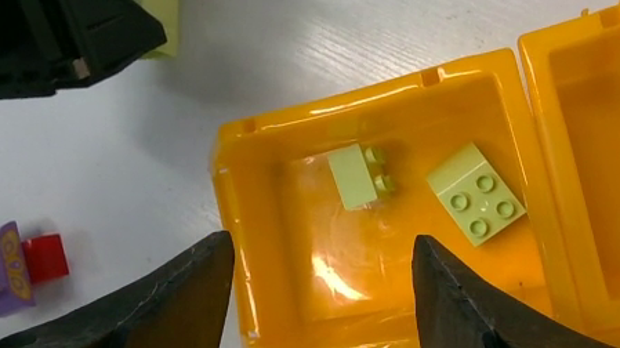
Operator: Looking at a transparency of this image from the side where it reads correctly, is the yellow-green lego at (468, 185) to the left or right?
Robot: Right.
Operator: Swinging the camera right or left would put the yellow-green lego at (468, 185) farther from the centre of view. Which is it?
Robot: Left.
